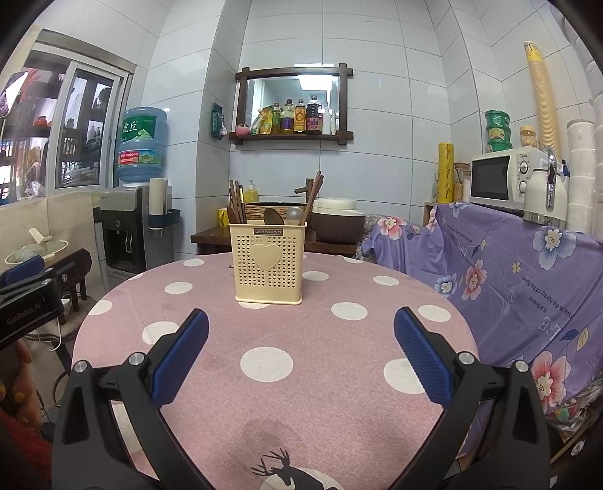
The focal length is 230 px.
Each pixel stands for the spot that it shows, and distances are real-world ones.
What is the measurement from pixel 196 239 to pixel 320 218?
0.604 m

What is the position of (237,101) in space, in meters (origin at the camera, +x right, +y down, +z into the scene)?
(-0.420, -0.950, 1.299)

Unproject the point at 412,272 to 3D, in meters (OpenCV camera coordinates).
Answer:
(0.465, 0.120, 0.881)

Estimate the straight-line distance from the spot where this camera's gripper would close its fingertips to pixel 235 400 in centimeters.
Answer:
16.9

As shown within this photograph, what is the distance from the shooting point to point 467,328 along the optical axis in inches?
12.68

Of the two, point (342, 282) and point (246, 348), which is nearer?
point (246, 348)

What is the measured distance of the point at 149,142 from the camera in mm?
866

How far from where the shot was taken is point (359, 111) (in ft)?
4.099

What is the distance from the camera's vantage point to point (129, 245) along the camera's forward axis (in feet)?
2.943

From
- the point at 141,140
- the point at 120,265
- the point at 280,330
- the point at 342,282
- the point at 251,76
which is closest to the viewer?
the point at 280,330

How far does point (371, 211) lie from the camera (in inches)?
54.46

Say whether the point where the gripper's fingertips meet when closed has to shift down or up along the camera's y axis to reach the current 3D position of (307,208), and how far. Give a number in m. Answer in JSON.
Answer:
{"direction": "up", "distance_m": 0.106}

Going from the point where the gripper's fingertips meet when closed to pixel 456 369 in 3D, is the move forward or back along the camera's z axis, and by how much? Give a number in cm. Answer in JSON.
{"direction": "back", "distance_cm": 7.1}

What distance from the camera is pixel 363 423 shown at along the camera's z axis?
0.176 metres

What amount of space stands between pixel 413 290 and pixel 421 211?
3.378 feet

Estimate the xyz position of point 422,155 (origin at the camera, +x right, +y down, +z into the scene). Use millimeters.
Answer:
(775, -566, 1258)

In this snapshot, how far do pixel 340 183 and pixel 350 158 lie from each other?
0.559ft

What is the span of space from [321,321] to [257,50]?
1.764m

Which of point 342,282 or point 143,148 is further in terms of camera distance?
point 143,148

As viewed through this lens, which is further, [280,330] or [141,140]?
[141,140]

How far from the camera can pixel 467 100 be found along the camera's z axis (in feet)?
2.934

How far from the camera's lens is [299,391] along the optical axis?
226 millimetres

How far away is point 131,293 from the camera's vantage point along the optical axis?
1.356 feet

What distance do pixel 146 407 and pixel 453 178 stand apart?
1.423m

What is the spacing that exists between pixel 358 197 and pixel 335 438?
1.342 meters

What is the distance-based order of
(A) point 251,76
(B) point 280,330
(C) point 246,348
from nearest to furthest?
(C) point 246,348, (B) point 280,330, (A) point 251,76

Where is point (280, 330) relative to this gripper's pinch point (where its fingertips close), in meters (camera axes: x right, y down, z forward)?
(-0.033, 0.102, 0.221)
